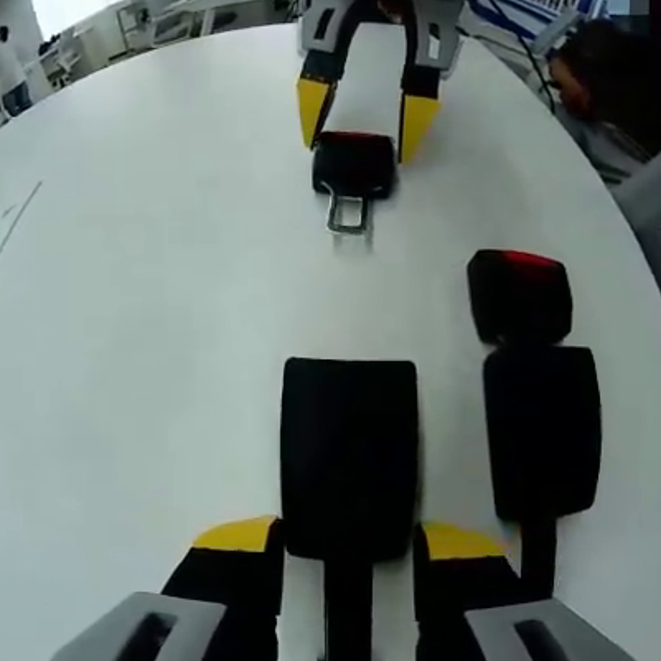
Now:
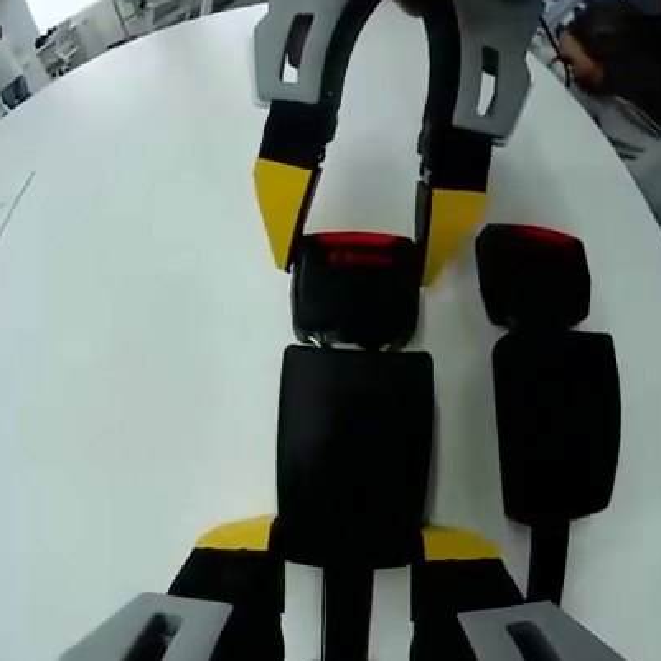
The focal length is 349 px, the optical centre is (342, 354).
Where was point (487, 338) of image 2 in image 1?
[478, 355]
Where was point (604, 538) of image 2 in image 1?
[590, 535]
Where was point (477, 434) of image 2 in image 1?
[469, 441]
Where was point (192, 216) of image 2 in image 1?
[197, 234]
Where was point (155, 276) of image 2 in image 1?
[162, 290]
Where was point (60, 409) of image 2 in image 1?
[63, 418]
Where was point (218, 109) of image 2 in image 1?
[220, 128]
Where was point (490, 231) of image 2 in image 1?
[480, 258]
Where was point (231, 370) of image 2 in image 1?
[238, 382]
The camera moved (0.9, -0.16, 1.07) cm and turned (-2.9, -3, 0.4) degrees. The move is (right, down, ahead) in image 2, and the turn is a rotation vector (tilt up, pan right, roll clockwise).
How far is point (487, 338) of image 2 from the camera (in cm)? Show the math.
Match in image 1: (478, 355)
Lens distortion: too large to triangulate
Depth ≈ 14.7 cm
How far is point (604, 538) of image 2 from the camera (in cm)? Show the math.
Match in image 1: (590, 535)
Lens distortion: too large to triangulate
Depth ≈ 11.4 cm
